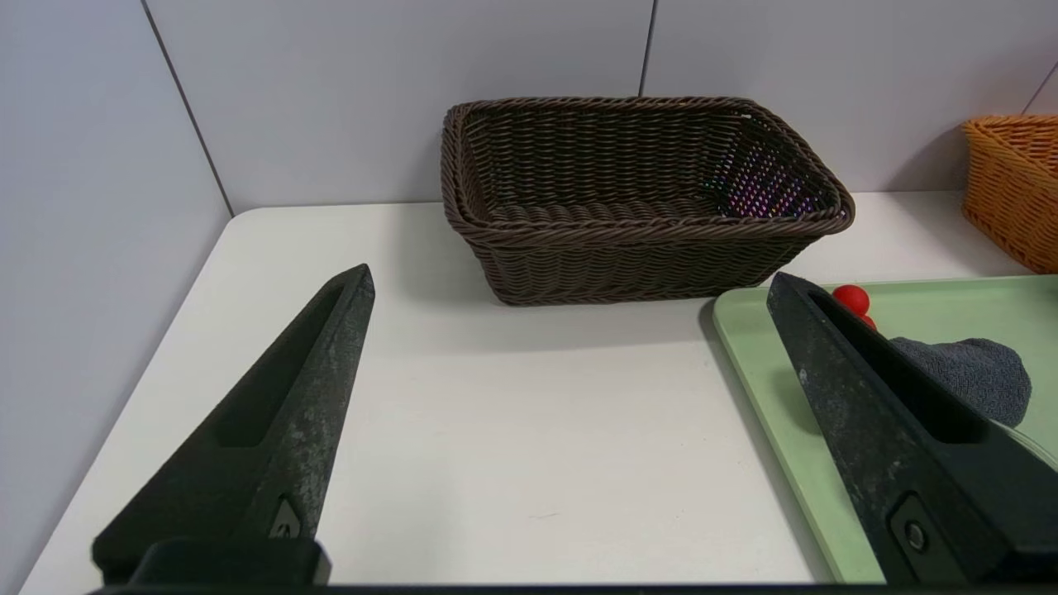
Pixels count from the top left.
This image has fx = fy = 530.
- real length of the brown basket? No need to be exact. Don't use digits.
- twenty-nine centimetres
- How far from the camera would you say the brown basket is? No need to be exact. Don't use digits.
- thirty-nine centimetres
